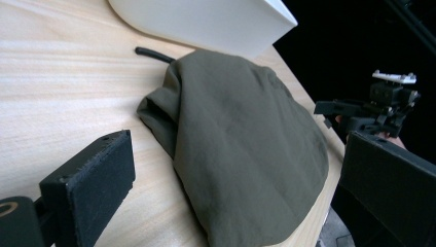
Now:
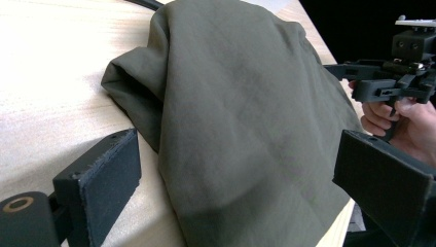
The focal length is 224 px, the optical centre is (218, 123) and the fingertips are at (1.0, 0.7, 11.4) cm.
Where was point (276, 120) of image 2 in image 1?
[253, 134]
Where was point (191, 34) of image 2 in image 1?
[195, 78]
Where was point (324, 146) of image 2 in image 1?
[292, 155]
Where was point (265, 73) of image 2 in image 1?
[244, 103]
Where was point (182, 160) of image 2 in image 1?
[192, 157]
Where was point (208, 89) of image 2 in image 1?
[207, 113]
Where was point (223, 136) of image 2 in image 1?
[219, 143]
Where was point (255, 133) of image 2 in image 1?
[239, 141]
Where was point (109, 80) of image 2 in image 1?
[142, 109]
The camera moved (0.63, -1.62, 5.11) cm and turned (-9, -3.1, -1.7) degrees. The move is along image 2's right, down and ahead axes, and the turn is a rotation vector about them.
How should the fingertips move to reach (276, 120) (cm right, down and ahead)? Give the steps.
Match in image 1: (253, 134)
Lens distortion: small
Corrected for the turn = (253, 134) rotated by (9, 3.1, 1.7) degrees = (266, 100)
Parallax in y = 100 - 120 = -20 px
Pixels from centre = 100 - 123 = -23 px
Depth = (focal length × move down - pixels from centre × move ahead) / parallax = (224 × (-1.62) - (-23) × 5.11) / (-20) = (-362.88 - (-117.53)) / (-20) = -245.35 / (-20) = 12.3 cm
Right of the camera = (x - centre x) × depth / focal length = (276 - 218) × 12.3 / 224 = 3.2 cm
Down from the camera = (y - centre y) × depth / focal length = (120 - 123) × 12.3 / 224 = -0.2 cm
From the fingertips = (right, down, depth) - fingertips = (3.2, -0.2, 12.3) - (1.0, 0.7, 11.4) = (2.2, -0.9, 0.9) cm
If I closed now, would that point be between the fingertips? maybe
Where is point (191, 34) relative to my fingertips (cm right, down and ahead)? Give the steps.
Match in image 1: (195, 78)
Lens distortion: small
Corrected for the turn = (195, 78) rotated by (9, 3.1, 1.7) degrees = (208, 40)
Parallax in x = 208 - 191 = 17 px
Pixels from centre = 208 - 218 = -10 px
Depth = (focal length × move right - pixels from centre × move ahead) / parallax = (224 × 0.63 - (-10) × 5.11) / 17 = (141.12 - (-51.1)) / 17 = 192.22 / 17 = 11.3 cm
Right of the camera = (x - centre x) × depth / focal length = (191 - 218) × 11.3 / 224 = -1.4 cm
Down from the camera = (y - centre y) × depth / focal length = (34 - 123) × 11.3 / 224 = -4.5 cm
From the fingertips = (right, down, depth) - fingertips = (-1.4, -4.5, 11.3) - (1.0, 0.7, 11.4) = (-2.4, -5.2, -0.1) cm
If I closed now, would that point be between the fingertips? no
